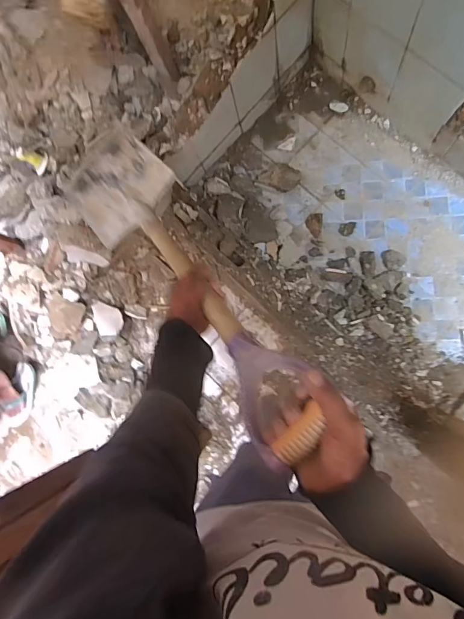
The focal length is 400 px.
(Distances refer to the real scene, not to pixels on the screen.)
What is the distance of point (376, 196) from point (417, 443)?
828 millimetres

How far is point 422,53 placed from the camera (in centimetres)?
104.9

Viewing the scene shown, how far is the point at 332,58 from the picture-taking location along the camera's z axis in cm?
131.7

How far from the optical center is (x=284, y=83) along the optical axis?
1399 mm

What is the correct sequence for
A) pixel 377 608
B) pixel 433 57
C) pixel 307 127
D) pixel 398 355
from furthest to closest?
pixel 307 127 → pixel 398 355 → pixel 433 57 → pixel 377 608

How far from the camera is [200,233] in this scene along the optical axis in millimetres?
1322

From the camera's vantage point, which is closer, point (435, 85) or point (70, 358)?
point (435, 85)

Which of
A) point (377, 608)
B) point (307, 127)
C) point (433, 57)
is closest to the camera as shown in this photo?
point (377, 608)

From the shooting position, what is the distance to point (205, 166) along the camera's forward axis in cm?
141.2

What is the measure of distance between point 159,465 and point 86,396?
1122mm

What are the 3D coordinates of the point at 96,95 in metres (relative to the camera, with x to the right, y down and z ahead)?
(-0.446, -0.705, 1.323)

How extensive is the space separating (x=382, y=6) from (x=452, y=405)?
3.707 ft

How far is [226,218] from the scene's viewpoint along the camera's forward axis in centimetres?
136.3

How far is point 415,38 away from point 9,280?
1.482 metres

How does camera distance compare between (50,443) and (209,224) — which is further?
(50,443)

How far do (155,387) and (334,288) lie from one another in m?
0.977

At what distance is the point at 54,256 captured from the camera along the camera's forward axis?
1.363 m

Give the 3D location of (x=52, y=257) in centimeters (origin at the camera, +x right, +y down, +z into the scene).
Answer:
(-61.1, -17.6, 136.8)

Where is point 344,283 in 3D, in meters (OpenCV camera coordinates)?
(0.381, -0.088, 1.351)

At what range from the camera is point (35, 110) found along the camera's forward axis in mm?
1279

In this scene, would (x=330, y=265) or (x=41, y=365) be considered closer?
(x=330, y=265)

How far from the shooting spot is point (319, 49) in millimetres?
1321

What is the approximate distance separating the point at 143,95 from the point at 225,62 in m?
0.330
